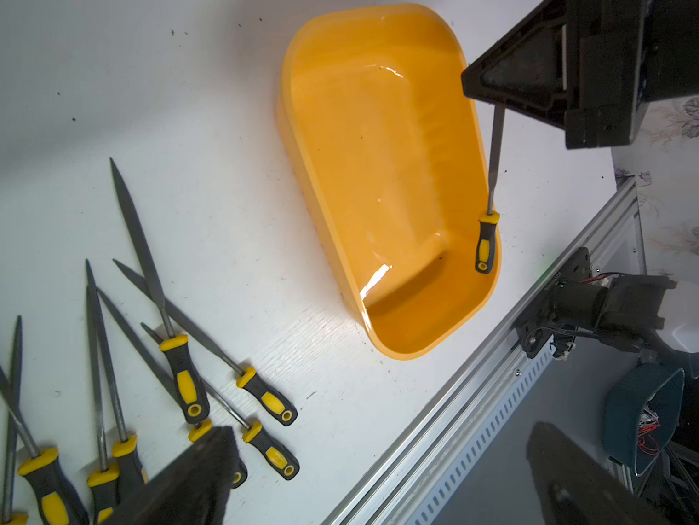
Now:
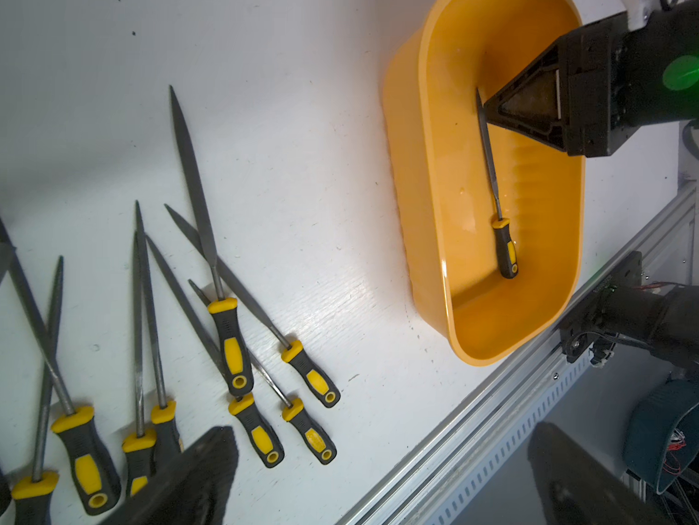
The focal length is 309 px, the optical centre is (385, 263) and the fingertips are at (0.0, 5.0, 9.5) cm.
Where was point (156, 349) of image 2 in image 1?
[114, 389]
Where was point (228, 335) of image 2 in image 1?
[180, 369]
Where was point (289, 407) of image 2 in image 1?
[248, 429]
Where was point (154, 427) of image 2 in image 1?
[117, 461]
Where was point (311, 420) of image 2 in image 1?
[271, 439]
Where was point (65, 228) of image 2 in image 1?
[21, 290]
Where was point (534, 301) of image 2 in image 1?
[464, 291]
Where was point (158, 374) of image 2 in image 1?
[117, 411]
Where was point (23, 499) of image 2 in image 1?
out of view
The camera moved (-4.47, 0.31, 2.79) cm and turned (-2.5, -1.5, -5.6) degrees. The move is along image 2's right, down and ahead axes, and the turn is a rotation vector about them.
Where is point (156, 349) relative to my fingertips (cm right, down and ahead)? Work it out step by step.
In image 1: (114, 389)
Lens distortion: small
With the camera's turn undone = (114, 389) rotated by (2.5, 1.5, 5.6) degrees = (122, 345)
Shift in x = 122 - 156 = -34 px
Pixels from centre = 122 - 385 = -263 px
Depth = (focal length · move right - pixels from centre · move ahead) / shift = (309 · (-4.47) - (-263) · 2.79) / (-34) = (-1381.23 - (-733.77)) / (-34) = -647.46 / (-34) = 19.0 cm
Right of the camera ≈ -14.1 cm
Down from the camera ≈ 4.9 cm
From the fingertips = (right, down, depth) - fingertips = (-14.1, 4.9, 19.0) - (0.0, 5.0, 9.5) = (-14.1, -0.1, 9.5) cm
If I closed now, would that point be between the fingertips? no
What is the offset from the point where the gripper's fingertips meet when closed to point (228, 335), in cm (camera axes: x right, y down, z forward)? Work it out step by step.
In image 1: (180, 369)
Lens distortion: small
With the camera's turn undone = (180, 369) rotated by (2.5, 1.5, 5.6) degrees = (185, 333)
Shift in x = 185 - 228 = -43 px
Pixels from centre = 185 - 385 = -200 px
Depth = (focal length · move right - pixels from centre · move ahead) / shift = (309 · (-4.47) - (-200) · 2.79) / (-43) = (-1381.23 - (-558)) / (-43) = -823.23 / (-43) = 19.1 cm
Right of the camera ≈ -9.7 cm
Down from the camera ≈ 4.2 cm
From the fingertips = (right, down, depth) - fingertips = (-9.7, 4.2, 19.1) - (0.0, 5.0, 9.5) = (-9.7, -0.8, 9.6) cm
If I closed now, would that point be between the fingertips? no
